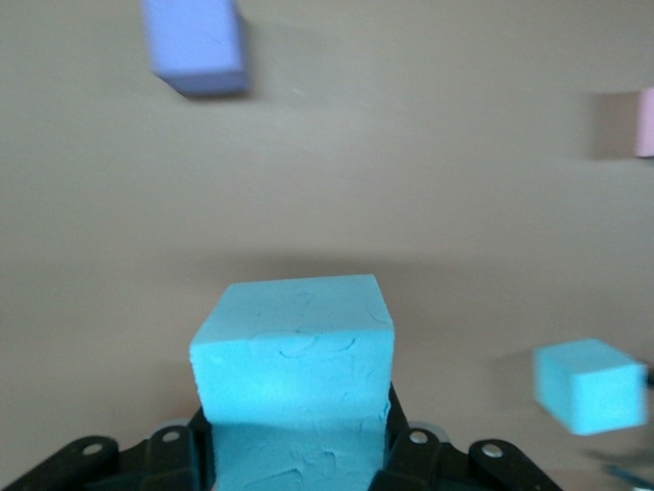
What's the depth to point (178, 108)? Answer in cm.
Approx. 33.7 centimetres
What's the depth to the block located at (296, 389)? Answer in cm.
Approx. 12.1 centimetres
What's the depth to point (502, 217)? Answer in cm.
Approx. 37.1 centimetres
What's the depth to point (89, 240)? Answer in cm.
Approx. 35.1 centimetres
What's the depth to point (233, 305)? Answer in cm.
Approx. 14.9 centimetres
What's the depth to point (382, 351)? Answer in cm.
Approx. 11.9 centimetres
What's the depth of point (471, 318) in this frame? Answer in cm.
Approx. 38.6 centimetres
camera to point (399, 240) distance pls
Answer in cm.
Approx. 36.9 centimetres
